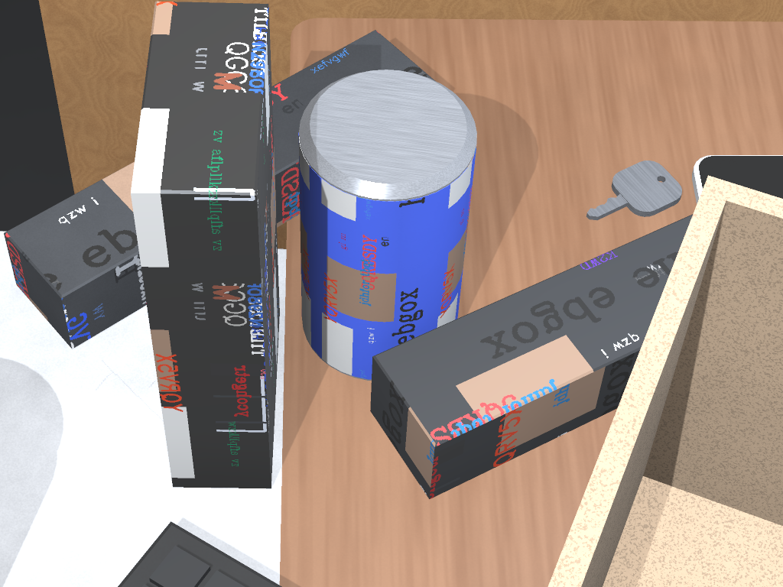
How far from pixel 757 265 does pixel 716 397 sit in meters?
0.076

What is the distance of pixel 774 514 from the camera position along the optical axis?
623 millimetres

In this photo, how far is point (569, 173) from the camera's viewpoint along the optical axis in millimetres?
742

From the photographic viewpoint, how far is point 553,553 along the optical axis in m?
0.619

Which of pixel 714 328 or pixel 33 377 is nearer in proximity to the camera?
pixel 714 328

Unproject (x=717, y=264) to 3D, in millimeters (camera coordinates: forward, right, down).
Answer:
(530, 108, -10)

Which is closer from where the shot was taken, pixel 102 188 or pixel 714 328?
pixel 714 328

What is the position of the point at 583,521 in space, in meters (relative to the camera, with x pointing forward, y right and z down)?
(0.434, 0.052, 0.062)

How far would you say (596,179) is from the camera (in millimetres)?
740

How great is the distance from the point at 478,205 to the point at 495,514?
160 millimetres

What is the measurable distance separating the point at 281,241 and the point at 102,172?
0.144 metres

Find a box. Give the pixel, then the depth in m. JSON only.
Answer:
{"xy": [210, 238], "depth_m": 0.510}

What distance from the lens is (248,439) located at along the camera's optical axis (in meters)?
0.604

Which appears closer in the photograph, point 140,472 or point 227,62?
point 227,62

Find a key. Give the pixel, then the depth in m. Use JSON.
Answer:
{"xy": [641, 191], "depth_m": 0.732}

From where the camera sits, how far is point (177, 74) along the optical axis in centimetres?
52.4

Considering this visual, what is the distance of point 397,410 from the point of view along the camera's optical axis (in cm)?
62.4

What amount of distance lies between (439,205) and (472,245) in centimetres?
13.2

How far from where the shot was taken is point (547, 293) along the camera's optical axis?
2.122 feet
